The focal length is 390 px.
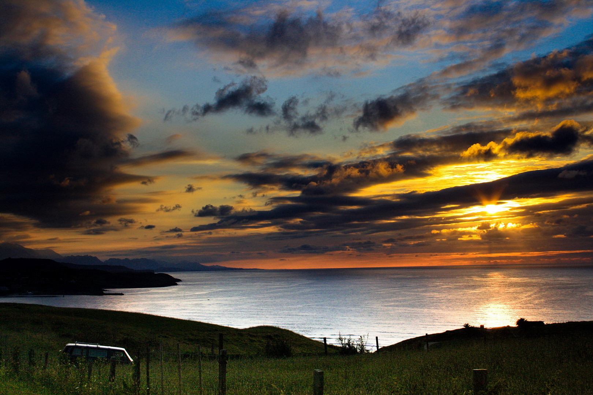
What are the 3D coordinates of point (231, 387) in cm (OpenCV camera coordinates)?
(-255, 750, 1554)

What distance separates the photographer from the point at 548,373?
1553 centimetres

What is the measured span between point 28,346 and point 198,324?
3105cm

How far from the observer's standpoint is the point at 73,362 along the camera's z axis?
63.7 feet

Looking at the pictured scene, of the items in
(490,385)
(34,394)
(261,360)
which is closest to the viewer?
(490,385)

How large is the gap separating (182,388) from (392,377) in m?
8.36

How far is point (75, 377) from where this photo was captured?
590 inches

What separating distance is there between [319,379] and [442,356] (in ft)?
60.6

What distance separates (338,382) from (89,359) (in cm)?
1177

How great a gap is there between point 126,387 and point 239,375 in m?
7.51

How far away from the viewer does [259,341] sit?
49281mm

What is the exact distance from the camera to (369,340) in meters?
68.1

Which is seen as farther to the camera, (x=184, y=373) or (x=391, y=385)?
(x=184, y=373)

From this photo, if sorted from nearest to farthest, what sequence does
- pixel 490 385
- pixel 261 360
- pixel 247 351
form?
pixel 490 385 → pixel 261 360 → pixel 247 351

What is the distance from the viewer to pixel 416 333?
74.8m

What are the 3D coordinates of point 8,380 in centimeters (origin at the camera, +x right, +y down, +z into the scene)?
(-1204, 765, 1648)

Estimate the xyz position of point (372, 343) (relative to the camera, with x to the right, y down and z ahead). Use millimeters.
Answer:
(12297, 23791, 64125)

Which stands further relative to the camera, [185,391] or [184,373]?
[184,373]

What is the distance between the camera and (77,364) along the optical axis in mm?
18906

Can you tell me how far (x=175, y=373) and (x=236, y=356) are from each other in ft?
54.3

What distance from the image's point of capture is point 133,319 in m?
61.2

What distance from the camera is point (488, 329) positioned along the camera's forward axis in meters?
44.7
